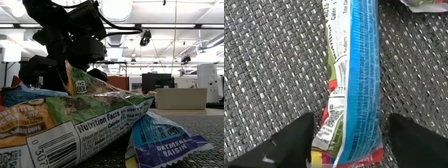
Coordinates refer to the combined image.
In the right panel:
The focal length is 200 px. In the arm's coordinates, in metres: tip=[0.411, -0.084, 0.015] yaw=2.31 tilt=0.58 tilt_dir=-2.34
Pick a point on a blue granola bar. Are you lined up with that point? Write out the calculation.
Blue granola bar: at (356, 65)
Spot straight below the gripper: (352, 121)
Offset right in the image ≈ 0.002 m
Offset up in the image ≈ 0.021 m
Image right, in the arm's axes = (cos(yaw), sin(yaw)) = (cos(2.31), sin(2.31)) = (-0.674, 0.739)
Image up, in the arm's axes = (-sin(yaw), cos(yaw)) = (-0.739, -0.674)
Move = offset right × image right + offset up × image up = 0.002 × (-0.674, 0.739) + 0.021 × (-0.739, -0.674) = (-0.017, -0.013) m
Goal = tip + move = (0.411, -0.084) + (-0.017, -0.013) = (0.394, -0.097) m
Distance to move = √((-0.017)² + (-0.013)²) = 0.021 m
Lined up (within 0.02 m)? 0.021 ≥ 0.02, so no
